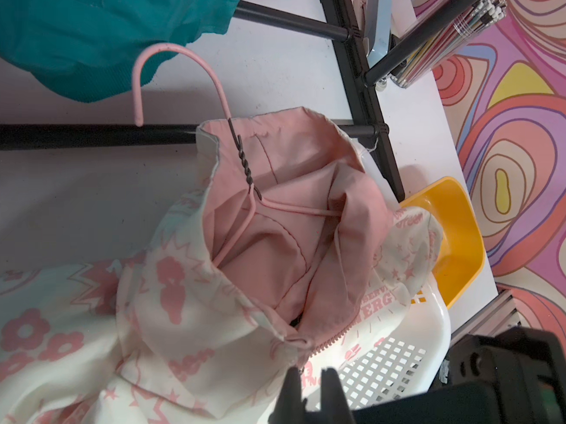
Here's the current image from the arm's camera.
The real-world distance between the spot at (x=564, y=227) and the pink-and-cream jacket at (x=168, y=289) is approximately 72.1cm.
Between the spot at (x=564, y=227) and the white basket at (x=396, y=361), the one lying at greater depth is the spot at (x=564, y=227).
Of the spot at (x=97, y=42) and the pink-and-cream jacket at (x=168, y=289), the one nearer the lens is the pink-and-cream jacket at (x=168, y=289).
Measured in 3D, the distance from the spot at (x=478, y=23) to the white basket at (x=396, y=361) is 48.7cm.
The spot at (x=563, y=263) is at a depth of 53.5cm.
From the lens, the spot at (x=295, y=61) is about 44.9cm away.
